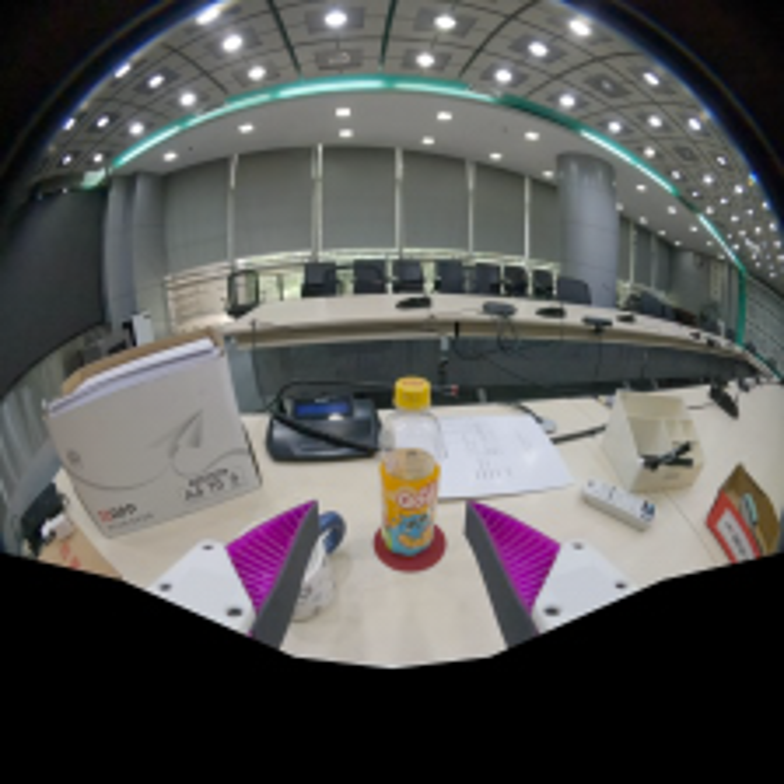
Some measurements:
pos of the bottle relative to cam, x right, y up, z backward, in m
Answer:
(0.016, -0.047, -0.260)
